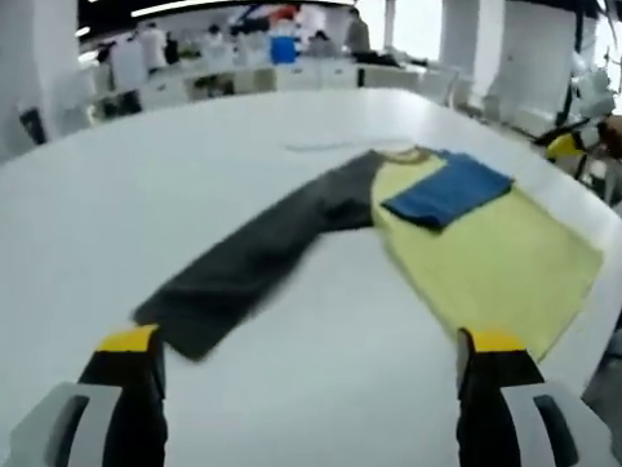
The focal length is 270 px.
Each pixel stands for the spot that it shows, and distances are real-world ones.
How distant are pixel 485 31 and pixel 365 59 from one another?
2408mm

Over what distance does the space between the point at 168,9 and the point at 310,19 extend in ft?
11.12

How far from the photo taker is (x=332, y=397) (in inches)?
6.90

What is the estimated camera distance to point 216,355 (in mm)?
198

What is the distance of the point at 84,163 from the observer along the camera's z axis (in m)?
0.50

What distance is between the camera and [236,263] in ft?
0.90

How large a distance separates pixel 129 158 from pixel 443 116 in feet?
3.10

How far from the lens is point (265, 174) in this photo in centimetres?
43.2

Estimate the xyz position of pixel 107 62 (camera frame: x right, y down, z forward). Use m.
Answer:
(-1.791, -1.462, 1.542)

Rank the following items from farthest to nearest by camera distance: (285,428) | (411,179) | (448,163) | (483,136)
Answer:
(483,136) → (448,163) → (411,179) → (285,428)

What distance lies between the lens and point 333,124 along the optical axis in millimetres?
645

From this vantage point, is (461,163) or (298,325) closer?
(298,325)

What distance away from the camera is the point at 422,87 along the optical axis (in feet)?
7.20

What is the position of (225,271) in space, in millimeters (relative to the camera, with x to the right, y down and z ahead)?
(-86, 39, 264)

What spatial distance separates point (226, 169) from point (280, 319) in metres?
0.31

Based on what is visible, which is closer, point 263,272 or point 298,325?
point 298,325

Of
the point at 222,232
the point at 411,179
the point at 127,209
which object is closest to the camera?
the point at 222,232

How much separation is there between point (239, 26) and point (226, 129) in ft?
20.32

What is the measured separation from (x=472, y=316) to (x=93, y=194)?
1.966ft

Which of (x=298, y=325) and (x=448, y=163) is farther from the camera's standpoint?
(x=448, y=163)

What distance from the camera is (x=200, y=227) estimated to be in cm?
32.2

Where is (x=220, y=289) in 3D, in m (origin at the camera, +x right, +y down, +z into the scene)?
(-0.086, 0.054, 0.248)

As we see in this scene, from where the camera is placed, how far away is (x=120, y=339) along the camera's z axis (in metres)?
0.08
